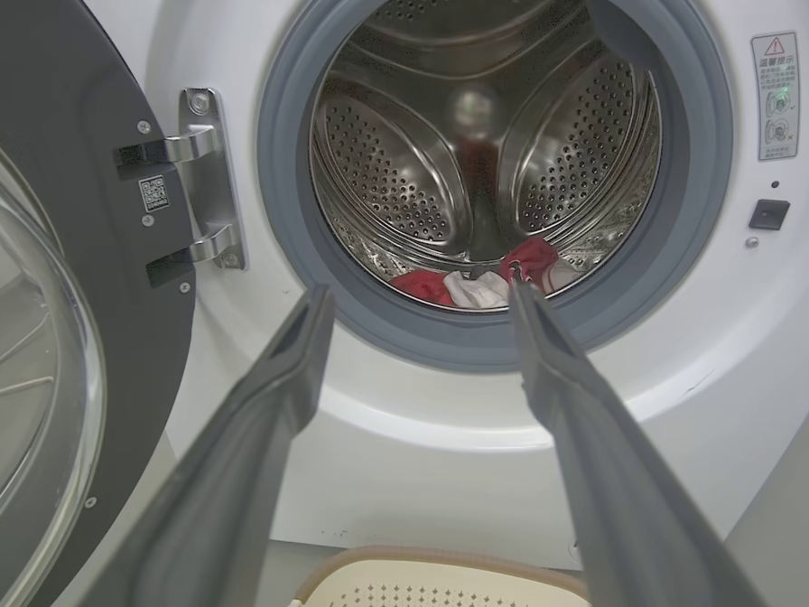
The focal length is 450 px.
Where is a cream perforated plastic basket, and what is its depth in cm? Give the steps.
Location: (376, 576)
Endpoints: (310, 576), (571, 576)
Span in the image = 571 - 310 = 261 px
Physical span: about 23.9 cm
Depth = focal length * physical span / span in the image = 450 * 23.9 / 261 = 41.2 cm
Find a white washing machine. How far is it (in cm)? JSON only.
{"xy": [689, 116], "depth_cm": 29.2}
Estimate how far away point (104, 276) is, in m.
0.264
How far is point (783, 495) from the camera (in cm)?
64.0
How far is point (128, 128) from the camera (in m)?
0.258
